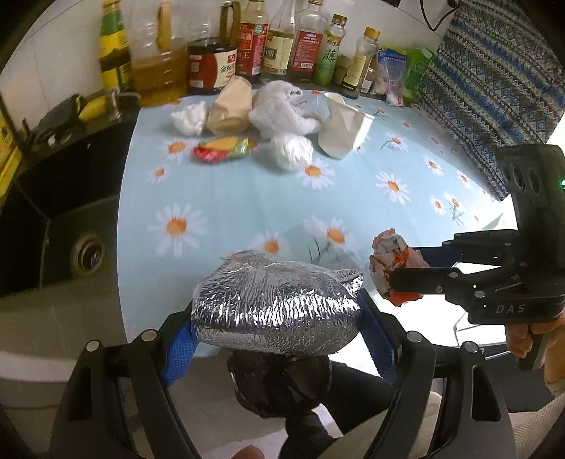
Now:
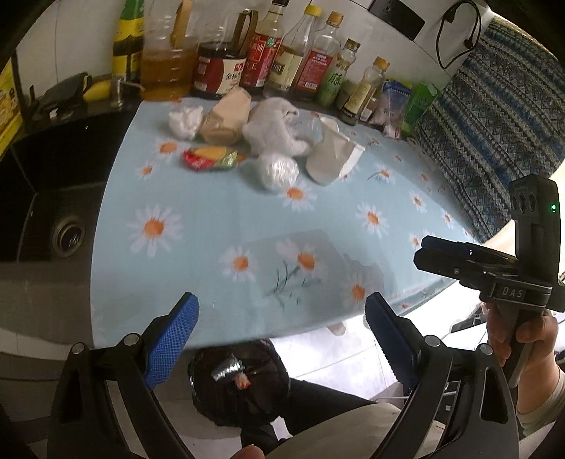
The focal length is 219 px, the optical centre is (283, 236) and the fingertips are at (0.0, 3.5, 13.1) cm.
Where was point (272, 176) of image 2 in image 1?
[288, 157]
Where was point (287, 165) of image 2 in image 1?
[301, 144]
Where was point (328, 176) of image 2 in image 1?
[342, 150]
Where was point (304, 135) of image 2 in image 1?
[311, 113]
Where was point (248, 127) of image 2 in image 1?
[255, 114]
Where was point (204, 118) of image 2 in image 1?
[208, 112]
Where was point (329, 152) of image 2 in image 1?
[340, 126]
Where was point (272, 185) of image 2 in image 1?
[289, 166]
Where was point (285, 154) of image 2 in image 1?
[296, 133]
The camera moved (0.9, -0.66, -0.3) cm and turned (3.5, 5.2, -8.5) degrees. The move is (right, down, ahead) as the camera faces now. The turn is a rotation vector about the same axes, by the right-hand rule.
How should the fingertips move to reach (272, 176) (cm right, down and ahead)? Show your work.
In image 1: (288, 157)
Lens distortion: small
Corrected for the turn = (288, 157) rotated by (-3.5, -5.2, 8.5) degrees = (279, 172)
Shift in x = 279 - 272 = 7 px, too small to triangulate
Depth: about 25.4 cm
Right of the camera = (x - centre x) * depth / focal length = (272 - 283) * 25.4 / 219 = -1.3 cm
Down from the camera = (y - centre y) * depth / focal length = (176 - 236) * 25.4 / 219 = -7.0 cm
From the fingertips = (right, down, depth) - fingertips = (-1.3, -7.0, 25.4) - (0.0, 3.5, 13.1) = (-1.3, -10.5, 12.3) cm
Between the fingers? no
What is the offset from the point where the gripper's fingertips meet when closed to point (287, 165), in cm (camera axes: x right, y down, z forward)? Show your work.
In image 1: (301, 144)
Lens distortion: small
Corrected for the turn = (301, 144) rotated by (-3.5, -5.2, 8.5) degrees = (293, 162)
Shift in x = 293 - 287 = 6 px, too small to triangulate
Depth: about 26.0 cm
Right of the camera: about 0.5 cm
Down from the camera: about -8.7 cm
From the fingertips = (right, down, depth) - fingertips = (0.5, -8.7, 26.0) - (0.0, 3.5, 13.1) = (0.5, -12.2, 12.9) cm
Between the fingers? no
